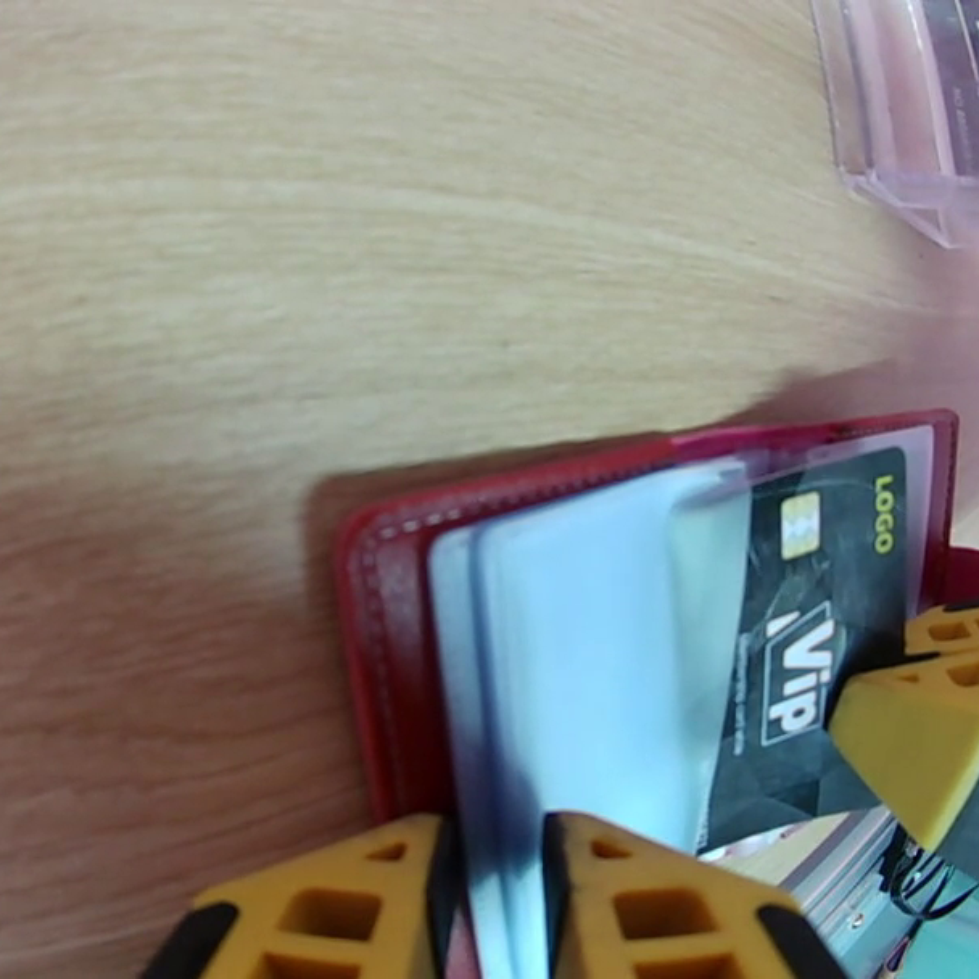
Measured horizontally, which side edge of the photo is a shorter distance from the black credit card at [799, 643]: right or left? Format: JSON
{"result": "right"}
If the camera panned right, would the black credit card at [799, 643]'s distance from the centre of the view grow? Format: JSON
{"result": "no"}
